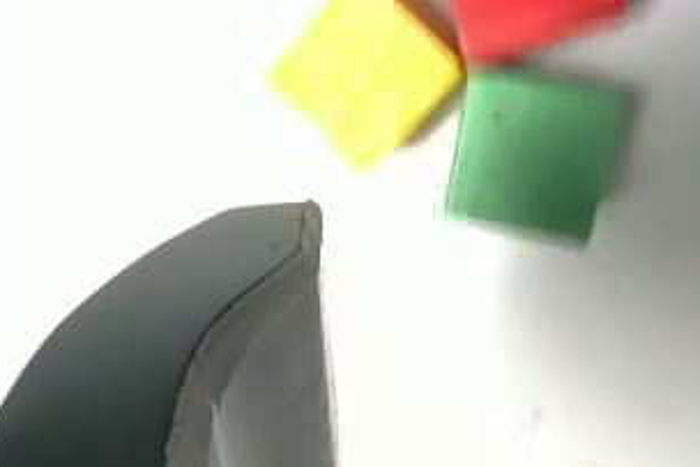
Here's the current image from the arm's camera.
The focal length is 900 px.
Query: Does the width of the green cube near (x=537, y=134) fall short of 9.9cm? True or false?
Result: True.
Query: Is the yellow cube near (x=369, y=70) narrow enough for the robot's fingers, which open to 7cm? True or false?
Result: True.
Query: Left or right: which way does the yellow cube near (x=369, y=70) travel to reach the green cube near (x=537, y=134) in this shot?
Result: Right.
